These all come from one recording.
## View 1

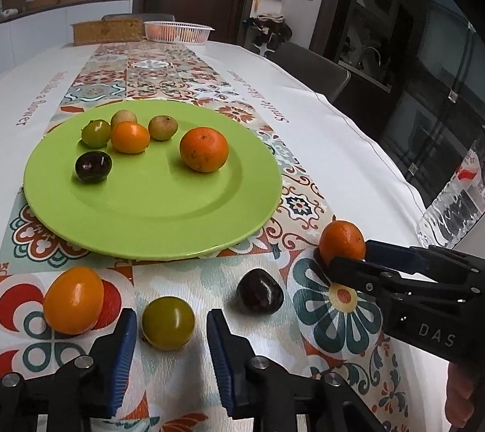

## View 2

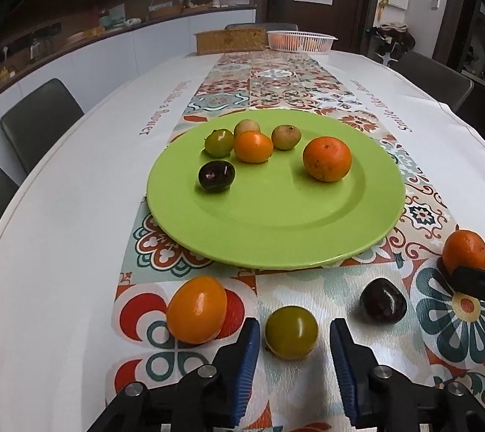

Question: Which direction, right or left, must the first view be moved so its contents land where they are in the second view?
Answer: right

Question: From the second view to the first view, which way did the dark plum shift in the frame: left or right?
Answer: left

